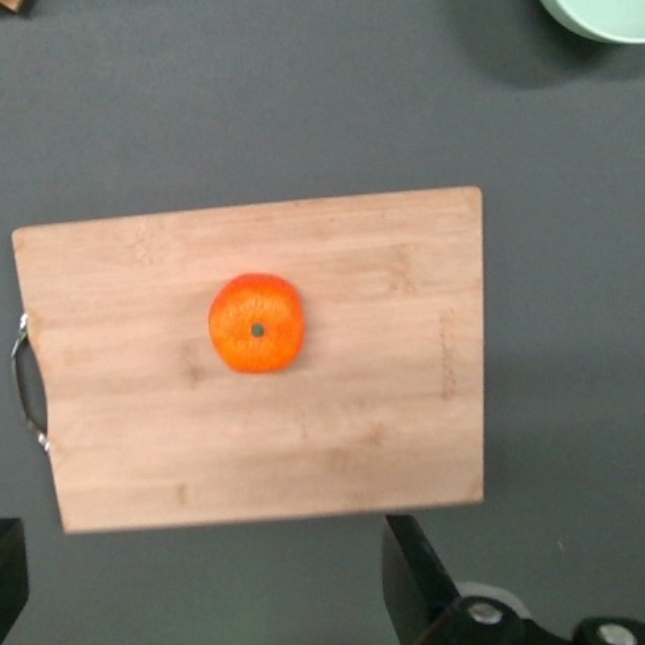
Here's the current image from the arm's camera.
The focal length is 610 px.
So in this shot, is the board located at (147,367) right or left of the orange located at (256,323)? left
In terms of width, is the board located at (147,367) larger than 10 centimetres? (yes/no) yes
